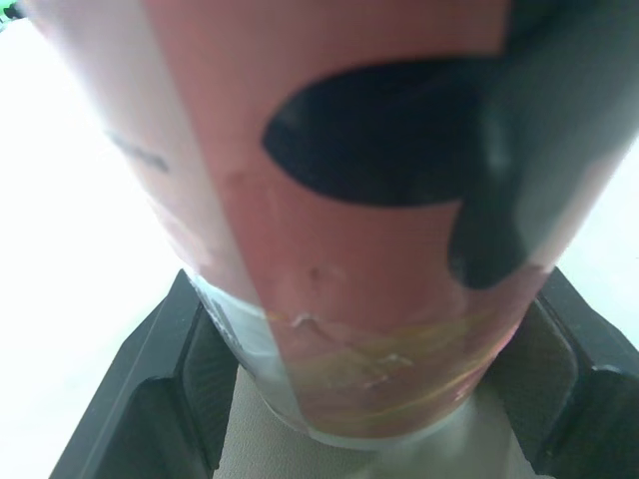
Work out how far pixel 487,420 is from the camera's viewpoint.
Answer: 79 mm.
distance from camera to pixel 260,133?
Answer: 42 mm.
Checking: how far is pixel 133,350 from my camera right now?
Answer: 61 mm.
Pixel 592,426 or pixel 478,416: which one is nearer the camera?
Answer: Pixel 592,426.
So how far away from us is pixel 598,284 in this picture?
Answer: 97 mm.
